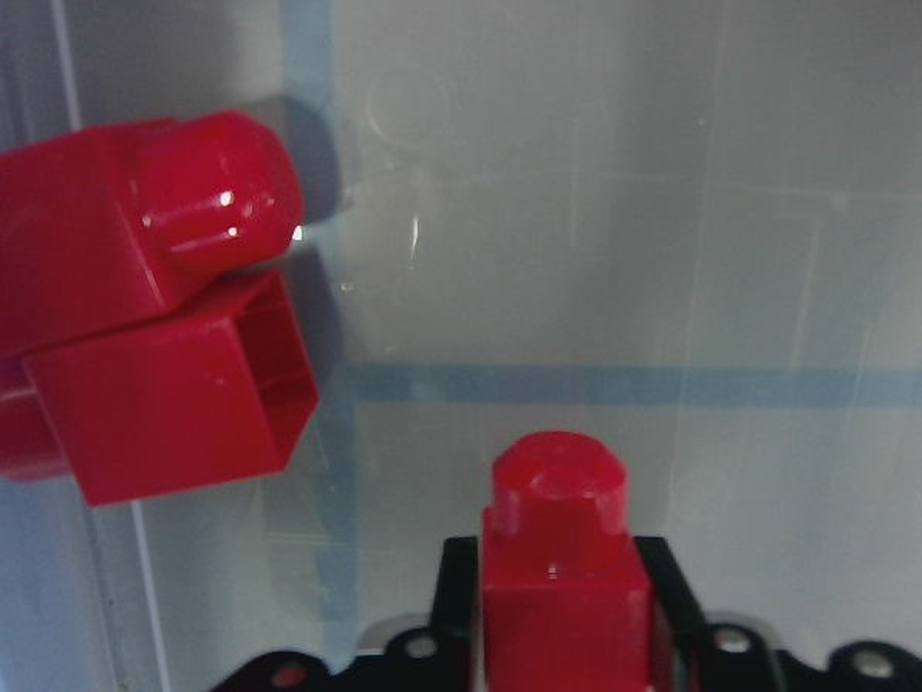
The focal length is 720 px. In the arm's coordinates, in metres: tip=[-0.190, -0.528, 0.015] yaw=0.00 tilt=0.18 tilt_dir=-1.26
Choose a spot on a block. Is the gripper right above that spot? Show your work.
Block: at (556, 570)
Going straight down, the gripper lands at: (554, 580)
Error right in the picture ≈ -0.002 m
Error up in the picture ≈ 0.016 m
Picture right, in the arm's axes = (cos(yaw), sin(yaw)) = (cos(0.00), sin(0.00)) = (1.000, 0.000)
Picture up, in the arm's axes = (-sin(yaw), cos(yaw)) = (0.000, 1.000)
Move = error right × picture right + error up × picture up = -0.002 × (1.000, 0.000) + 0.016 × (0.000, 1.000) = (-0.002, 0.016) m
Target = tip + move = (-0.190, -0.528) + (-0.002, 0.016) = (-0.192, -0.512) m
Length of the move = √((-0.002)² + 0.016²) = 0.016 m
Lined up (within 0.02 m)? 0.016 < 0.02, so yes
